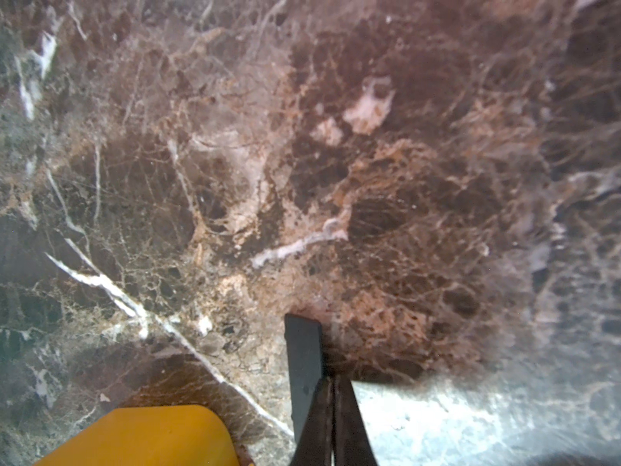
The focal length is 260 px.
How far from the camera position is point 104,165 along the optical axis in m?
0.135

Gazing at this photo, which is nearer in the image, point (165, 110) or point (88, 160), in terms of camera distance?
point (165, 110)

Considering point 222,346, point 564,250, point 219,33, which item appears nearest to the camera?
point 564,250

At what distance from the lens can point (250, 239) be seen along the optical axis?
108mm

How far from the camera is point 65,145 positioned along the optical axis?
143 millimetres

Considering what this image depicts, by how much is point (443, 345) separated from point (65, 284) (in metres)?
0.203

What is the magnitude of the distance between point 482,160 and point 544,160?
15 millimetres

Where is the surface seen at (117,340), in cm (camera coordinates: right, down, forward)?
(-10.6, 5.5, 15.2)

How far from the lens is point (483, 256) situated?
0.249ft

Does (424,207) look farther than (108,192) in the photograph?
No

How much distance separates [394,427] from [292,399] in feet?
0.137

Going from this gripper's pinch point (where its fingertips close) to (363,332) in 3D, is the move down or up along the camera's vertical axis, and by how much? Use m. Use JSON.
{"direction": "up", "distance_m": 0.019}

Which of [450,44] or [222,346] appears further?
[222,346]

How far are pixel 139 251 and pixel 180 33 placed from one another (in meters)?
0.091

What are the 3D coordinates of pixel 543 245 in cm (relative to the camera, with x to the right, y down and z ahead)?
(6.7, 0.3, 7.0)

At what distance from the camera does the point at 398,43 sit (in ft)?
0.255

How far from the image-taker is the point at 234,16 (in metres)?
0.097

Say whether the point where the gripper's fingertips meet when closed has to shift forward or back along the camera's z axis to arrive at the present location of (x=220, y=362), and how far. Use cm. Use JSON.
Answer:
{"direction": "forward", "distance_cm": 3.1}

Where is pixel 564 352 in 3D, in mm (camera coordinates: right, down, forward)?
(76, 33, 71)

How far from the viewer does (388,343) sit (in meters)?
0.092

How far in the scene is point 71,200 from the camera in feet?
0.486

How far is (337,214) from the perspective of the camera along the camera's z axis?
93 mm

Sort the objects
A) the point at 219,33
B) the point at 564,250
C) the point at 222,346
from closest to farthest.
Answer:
1. the point at 564,250
2. the point at 219,33
3. the point at 222,346

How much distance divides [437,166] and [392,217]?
0.78 inches

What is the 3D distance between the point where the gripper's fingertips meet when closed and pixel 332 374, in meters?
0.009

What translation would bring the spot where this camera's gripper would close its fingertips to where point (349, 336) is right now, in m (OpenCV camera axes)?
(0.007, -0.016, 0.003)

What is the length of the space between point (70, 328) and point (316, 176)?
7.03 inches
